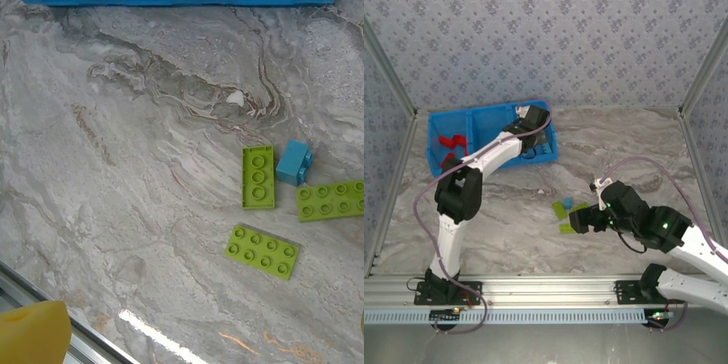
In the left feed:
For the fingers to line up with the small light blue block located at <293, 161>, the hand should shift 0.072m to the right.
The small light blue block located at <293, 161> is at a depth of 0.281m.
